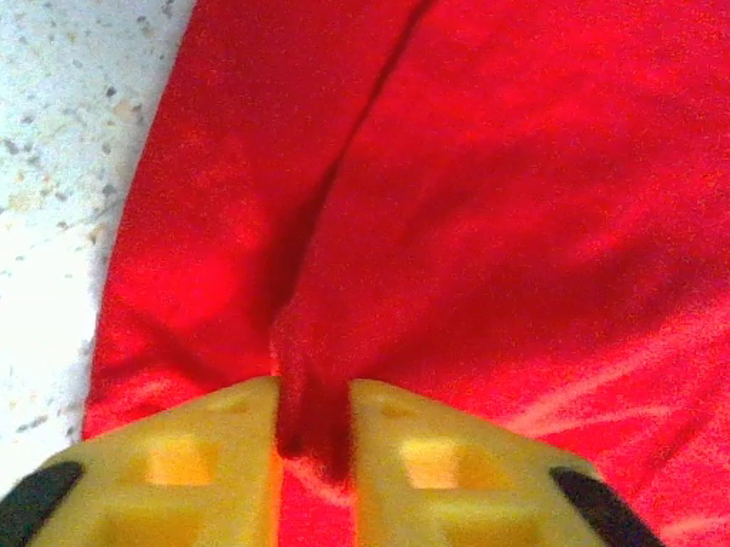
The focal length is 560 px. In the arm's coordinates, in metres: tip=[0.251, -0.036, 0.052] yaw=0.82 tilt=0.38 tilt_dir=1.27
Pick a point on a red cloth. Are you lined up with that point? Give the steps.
Red cloth: pixel (451, 165)
Where the gripper would land: (259, 307)
Error right in the picture ~ 0.050 m
Error up in the picture ~ 0.029 m
Picture right, in the arm's axes = (cos(yaw), sin(yaw)) = (cos(0.82), sin(0.82)) = (0.682, 0.731)
Picture up, in the arm's axes = (-sin(yaw), cos(yaw)) = (-0.731, 0.682)
Move = error right * picture right + error up * picture up = 0.050 * (0.682, 0.731) + 0.029 * (-0.731, 0.682) = (0.013, 0.056) m
New position = tip + move = (0.251, -0.036) + (0.013, 0.056) = (0.264, 0.020) m
Length of the move = sqrt(0.013**2 + 0.056**2) = 0.057 m
Lined up (within 0.02 m)? 0.057 >= 0.02, so no
